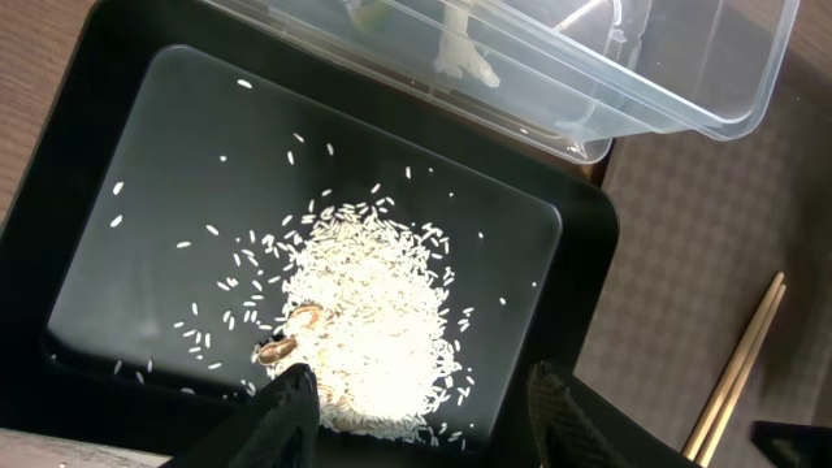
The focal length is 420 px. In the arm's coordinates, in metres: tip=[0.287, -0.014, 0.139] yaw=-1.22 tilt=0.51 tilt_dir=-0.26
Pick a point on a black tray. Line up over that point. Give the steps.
Black tray: pixel (61, 402)
Going straight down, the gripper lands at: (337, 285)
Offset right in the image ≈ -0.121 m
Offset up in the image ≈ -0.044 m
Image right, in the arm's axes = (cos(yaw), sin(yaw)) = (cos(-1.22), sin(-1.22)) = (0.344, -0.939)
Image up, in the arm's axes = (-sin(yaw), cos(yaw)) = (0.939, 0.344)
Move = offset right × image right + offset up × image up = -0.121 × (0.344, -0.939) + (-0.044) × (0.939, 0.344) = (-0.083, 0.098) m
Target = tip + move = (0.287, -0.014) + (-0.083, 0.098) = (0.204, 0.084) m
Distance to move = √((-0.083)² + 0.098²) = 0.128 m
Already lined up (within 0.02 m)? 0.128 ≥ 0.02, so no
